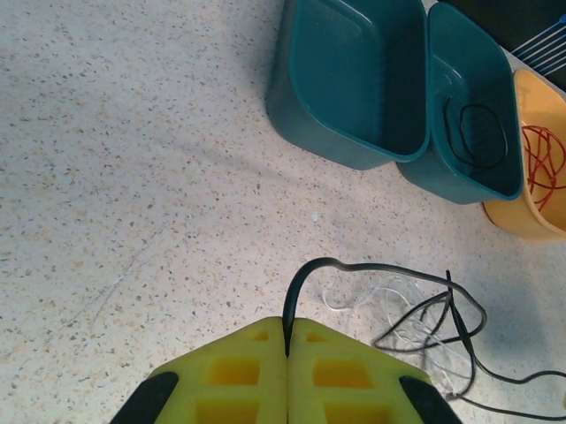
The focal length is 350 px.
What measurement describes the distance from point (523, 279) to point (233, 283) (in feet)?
1.40

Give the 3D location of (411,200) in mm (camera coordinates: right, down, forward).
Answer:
(151, -12, 404)

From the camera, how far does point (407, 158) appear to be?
0.32 metres

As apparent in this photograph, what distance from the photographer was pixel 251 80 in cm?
33.5

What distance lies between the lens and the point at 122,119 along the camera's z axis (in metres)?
0.27

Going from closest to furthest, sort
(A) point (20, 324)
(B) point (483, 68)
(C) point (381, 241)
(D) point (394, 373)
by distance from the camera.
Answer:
1. (D) point (394, 373)
2. (A) point (20, 324)
3. (C) point (381, 241)
4. (B) point (483, 68)

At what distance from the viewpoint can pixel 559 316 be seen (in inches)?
19.52

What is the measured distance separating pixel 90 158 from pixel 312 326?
23.1cm

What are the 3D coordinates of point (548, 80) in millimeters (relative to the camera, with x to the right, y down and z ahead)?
(548, -270, 703)

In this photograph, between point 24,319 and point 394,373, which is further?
point 24,319

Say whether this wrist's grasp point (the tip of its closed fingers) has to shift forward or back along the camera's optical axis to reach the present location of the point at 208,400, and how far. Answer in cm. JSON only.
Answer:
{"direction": "back", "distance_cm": 3.5}

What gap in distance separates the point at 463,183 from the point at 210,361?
36.3 centimetres

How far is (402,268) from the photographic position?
36.9 centimetres

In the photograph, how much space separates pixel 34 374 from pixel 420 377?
0.23 meters

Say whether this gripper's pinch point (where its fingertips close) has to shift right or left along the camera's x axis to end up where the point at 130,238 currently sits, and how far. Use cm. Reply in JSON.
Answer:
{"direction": "left", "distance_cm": 11.2}

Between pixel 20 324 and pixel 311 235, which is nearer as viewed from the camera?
pixel 20 324

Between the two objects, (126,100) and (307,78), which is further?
(307,78)

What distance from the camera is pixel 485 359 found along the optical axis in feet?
1.31

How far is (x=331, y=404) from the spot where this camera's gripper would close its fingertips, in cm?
3.6

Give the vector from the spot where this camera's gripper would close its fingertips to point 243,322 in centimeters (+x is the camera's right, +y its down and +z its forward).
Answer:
(-3.3, 5.4, 18.0)

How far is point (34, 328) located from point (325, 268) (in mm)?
224

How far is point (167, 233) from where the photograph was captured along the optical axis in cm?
26.2

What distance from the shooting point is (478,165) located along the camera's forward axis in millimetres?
456

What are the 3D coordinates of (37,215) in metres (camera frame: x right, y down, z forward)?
(-0.162, 0.003, 0.225)

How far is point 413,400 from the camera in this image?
5.6 centimetres

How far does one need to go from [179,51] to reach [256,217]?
163 mm

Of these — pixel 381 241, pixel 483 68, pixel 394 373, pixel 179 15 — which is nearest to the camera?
pixel 394 373
